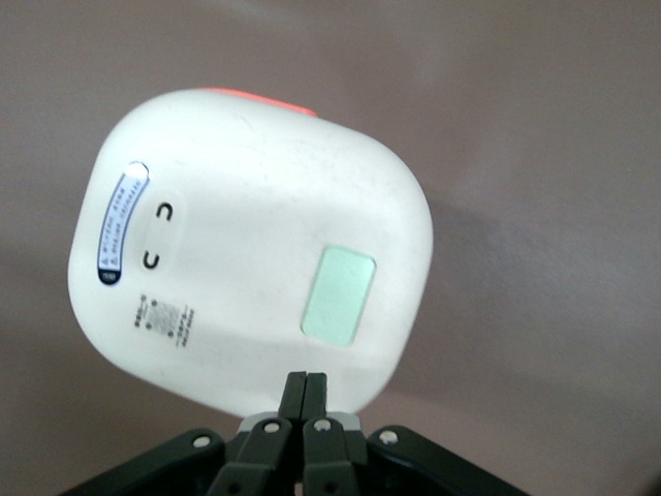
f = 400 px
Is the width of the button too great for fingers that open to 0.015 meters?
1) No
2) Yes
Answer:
2
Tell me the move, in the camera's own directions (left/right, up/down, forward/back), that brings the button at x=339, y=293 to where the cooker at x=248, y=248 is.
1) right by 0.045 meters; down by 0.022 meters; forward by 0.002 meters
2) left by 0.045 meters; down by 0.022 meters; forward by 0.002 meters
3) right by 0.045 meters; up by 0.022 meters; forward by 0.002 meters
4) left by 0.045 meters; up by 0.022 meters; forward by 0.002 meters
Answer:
4
